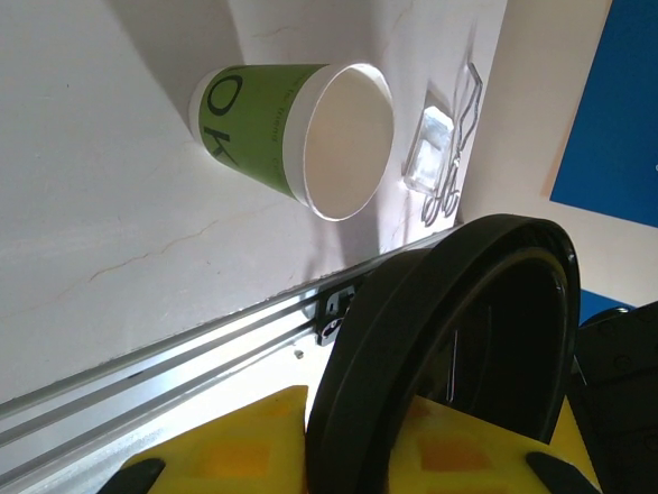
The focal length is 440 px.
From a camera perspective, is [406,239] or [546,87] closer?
[406,239]

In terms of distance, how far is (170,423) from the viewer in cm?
36.0

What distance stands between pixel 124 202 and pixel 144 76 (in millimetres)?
74

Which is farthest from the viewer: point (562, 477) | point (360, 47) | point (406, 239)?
point (406, 239)

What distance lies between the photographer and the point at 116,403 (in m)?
0.31

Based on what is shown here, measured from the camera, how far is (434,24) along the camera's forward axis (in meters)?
0.49

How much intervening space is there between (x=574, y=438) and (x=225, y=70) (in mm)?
267

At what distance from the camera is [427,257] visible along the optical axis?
7.5 cm

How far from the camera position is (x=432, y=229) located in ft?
2.21

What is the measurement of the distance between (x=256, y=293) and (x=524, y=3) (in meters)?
0.61

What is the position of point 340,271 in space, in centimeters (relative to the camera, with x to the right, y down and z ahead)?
(1.3, 2.7, 49.7)

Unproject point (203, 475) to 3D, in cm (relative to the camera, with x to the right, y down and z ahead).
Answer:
(-1.8, 3.3, 6.3)

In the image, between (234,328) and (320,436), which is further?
(234,328)

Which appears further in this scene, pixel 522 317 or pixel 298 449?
pixel 522 317

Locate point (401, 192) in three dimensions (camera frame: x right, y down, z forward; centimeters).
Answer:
(9.2, -6.9, 55.5)

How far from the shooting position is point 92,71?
23.1cm

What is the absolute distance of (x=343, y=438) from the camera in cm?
6.4

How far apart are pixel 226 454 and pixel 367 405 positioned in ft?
0.09

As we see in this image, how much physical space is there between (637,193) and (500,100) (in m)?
0.25

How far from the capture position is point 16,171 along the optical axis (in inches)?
8.59

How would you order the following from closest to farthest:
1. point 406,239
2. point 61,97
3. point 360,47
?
point 61,97
point 360,47
point 406,239

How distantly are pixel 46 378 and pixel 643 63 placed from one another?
0.76 meters

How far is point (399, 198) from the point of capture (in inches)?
21.81
